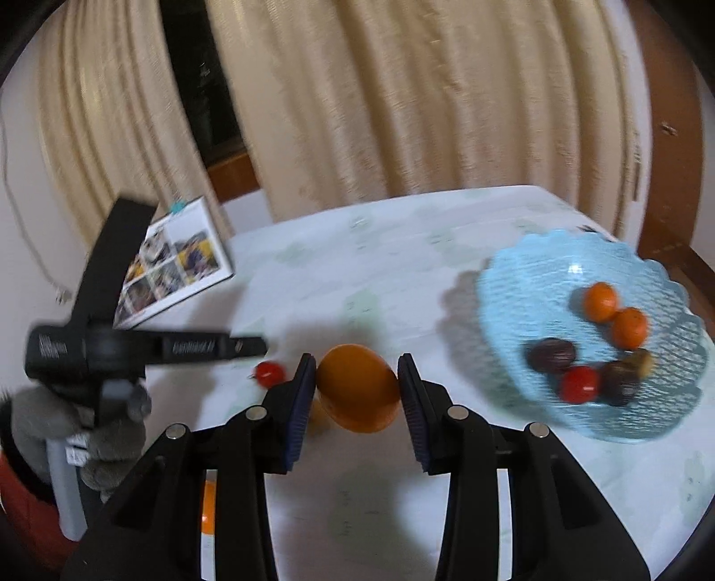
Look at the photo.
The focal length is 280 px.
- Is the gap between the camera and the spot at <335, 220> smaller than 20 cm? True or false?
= false
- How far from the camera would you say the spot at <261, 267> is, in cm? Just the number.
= 41.6
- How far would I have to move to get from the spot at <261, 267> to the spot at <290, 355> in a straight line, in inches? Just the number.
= 8.2
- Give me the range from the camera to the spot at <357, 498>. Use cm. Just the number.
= 13.9
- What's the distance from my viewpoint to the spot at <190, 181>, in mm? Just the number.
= 592
